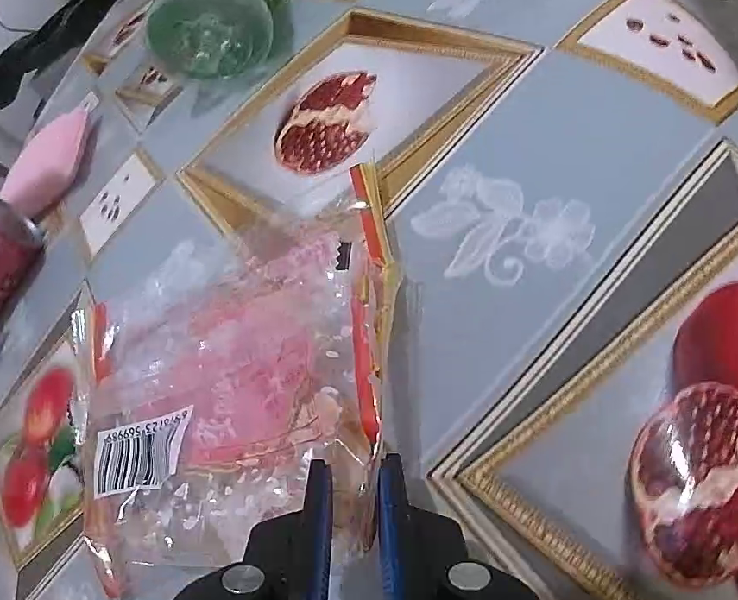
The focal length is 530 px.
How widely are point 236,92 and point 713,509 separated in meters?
0.285

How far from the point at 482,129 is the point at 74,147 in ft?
0.974

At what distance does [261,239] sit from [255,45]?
132mm

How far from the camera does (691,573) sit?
0.285 feet

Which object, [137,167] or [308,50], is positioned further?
[137,167]

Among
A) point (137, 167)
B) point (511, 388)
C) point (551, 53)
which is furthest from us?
point (137, 167)

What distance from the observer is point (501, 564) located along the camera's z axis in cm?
11.0

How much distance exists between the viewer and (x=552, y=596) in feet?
0.329

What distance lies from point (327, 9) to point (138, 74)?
194 millimetres

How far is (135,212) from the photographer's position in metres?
0.267

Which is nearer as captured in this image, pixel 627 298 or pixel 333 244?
pixel 627 298

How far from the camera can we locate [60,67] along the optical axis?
95.2 cm

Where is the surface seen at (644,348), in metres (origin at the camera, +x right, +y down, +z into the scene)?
(0.067, 0.010, 0.116)

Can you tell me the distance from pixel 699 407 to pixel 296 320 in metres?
0.120

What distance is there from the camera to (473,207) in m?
0.162

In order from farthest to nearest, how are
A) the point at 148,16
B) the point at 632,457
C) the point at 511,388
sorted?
the point at 148,16, the point at 511,388, the point at 632,457

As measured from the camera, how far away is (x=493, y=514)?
0.117 meters

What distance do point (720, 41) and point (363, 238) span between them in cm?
16.3

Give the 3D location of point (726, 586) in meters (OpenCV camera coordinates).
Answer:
(0.077, 0.058, 0.082)

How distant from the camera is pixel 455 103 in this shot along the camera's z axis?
0.188 metres

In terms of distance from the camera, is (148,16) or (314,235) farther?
(148,16)

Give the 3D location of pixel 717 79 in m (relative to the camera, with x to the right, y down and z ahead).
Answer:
(0.120, -0.079, 0.143)

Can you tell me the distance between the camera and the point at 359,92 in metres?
0.221
